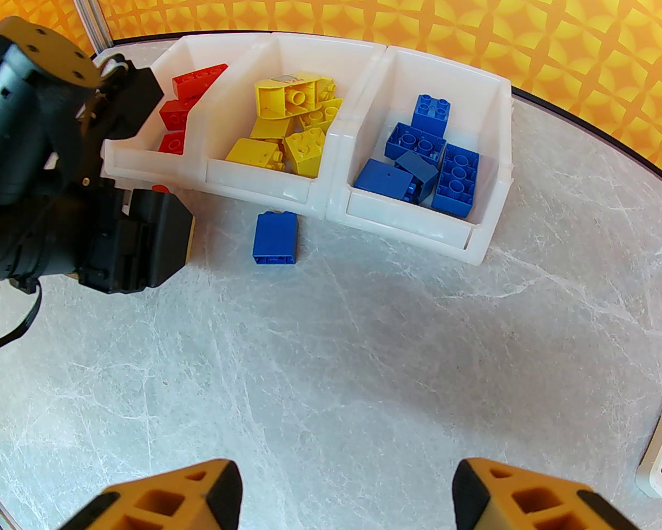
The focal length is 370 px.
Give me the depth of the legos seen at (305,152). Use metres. It's 0.277 metres away.
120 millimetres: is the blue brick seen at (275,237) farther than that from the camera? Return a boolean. True
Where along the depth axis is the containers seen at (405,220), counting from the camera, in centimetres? About 25.2 centimetres.
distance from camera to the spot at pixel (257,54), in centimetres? Depth: 29.6 centimetres.
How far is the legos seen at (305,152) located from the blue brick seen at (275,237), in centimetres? About 7.1 centimetres apart.
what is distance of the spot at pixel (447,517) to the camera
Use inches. About 7.7 inches.
